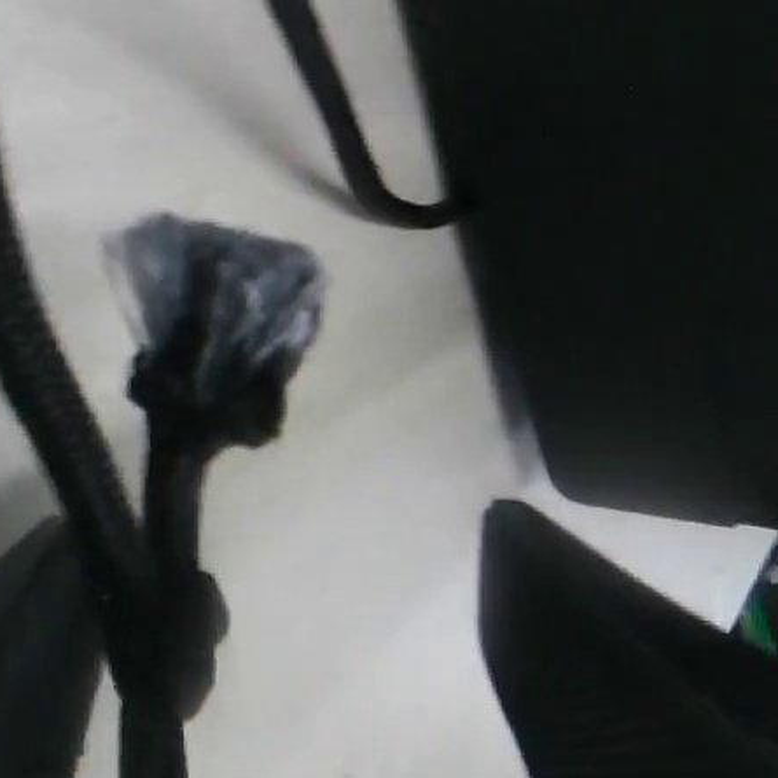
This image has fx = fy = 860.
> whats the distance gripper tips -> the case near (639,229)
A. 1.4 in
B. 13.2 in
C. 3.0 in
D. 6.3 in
D
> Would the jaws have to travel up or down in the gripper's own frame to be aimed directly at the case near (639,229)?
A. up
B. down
A
